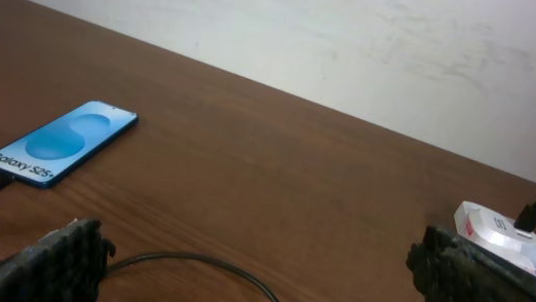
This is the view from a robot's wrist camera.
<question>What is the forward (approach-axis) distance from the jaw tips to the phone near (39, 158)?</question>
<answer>about 21.4 centimetres</answer>
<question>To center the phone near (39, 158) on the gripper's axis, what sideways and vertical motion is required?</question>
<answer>left 23.0 centimetres, down 10.8 centimetres</answer>
